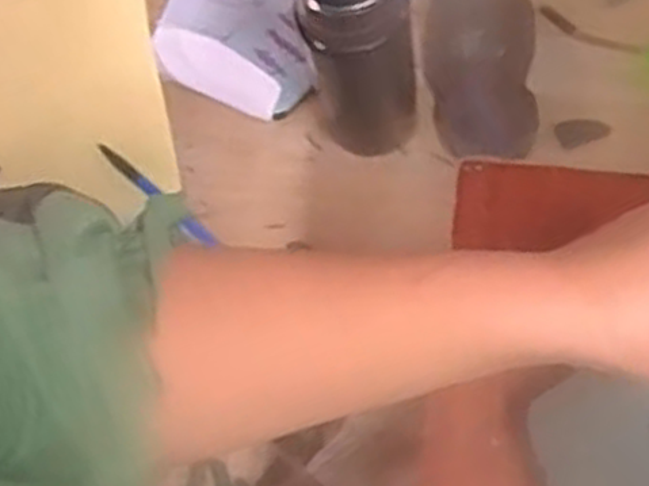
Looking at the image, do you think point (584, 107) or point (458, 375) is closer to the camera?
point (458, 375)

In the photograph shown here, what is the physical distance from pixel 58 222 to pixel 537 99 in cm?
49.2

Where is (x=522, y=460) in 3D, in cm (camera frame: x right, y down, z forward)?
(8.9, 9.8, 43.7)

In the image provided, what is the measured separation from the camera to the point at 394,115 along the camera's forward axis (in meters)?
0.769

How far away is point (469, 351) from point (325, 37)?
0.317 m

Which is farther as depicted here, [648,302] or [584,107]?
[584,107]

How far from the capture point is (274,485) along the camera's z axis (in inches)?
27.98

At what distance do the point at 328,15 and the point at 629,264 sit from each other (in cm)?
29.8

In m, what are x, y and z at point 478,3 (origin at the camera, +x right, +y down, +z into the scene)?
(0.124, -0.192, 0.769)

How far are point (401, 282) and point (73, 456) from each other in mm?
123

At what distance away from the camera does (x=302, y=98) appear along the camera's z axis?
787 mm

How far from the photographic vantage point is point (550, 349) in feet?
1.149

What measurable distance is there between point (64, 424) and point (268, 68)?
49.7cm

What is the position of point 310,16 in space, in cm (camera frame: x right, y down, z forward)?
(-0.8, -13.7, 59.3)

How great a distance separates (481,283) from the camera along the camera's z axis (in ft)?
1.132

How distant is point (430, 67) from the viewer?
2.515 ft

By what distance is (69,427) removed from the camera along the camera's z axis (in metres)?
0.333

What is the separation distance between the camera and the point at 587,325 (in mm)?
346

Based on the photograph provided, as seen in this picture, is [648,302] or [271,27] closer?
[648,302]

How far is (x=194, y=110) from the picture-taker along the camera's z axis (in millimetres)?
802
